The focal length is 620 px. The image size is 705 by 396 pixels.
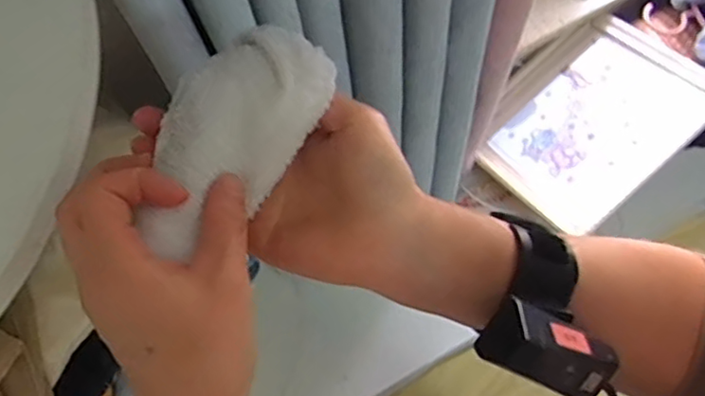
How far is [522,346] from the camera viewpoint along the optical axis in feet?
0.912

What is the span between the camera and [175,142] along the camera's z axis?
29.8 centimetres

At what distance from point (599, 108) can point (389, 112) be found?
534 millimetres

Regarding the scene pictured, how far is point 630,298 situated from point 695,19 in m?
0.918

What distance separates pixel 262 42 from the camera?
1.013 feet

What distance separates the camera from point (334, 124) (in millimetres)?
318

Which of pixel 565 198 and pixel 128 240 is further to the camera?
pixel 565 198

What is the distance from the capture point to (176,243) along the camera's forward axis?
0.286m

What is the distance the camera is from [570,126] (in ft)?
3.518

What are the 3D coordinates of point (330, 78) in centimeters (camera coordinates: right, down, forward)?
(-1.1, -6.1, 32.0)

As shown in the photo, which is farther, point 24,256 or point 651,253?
point 651,253

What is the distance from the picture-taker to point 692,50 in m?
1.054

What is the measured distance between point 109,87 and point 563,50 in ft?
2.718

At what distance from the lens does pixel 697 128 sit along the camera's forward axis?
1004 millimetres

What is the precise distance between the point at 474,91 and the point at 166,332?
0.555m

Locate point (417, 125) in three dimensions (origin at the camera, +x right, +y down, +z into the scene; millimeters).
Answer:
(76, -84, 727)

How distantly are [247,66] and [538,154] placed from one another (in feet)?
2.781

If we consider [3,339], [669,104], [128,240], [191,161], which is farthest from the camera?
[669,104]

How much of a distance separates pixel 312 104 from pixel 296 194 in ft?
0.156

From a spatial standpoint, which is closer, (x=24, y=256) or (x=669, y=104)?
(x=24, y=256)

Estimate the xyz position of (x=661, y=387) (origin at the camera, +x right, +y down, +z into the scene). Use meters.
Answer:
(0.169, 0.103, 0.333)

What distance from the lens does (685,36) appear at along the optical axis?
1.059 metres

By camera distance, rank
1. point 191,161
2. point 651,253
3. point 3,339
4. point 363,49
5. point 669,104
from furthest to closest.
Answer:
point 669,104 > point 363,49 > point 3,339 > point 651,253 > point 191,161
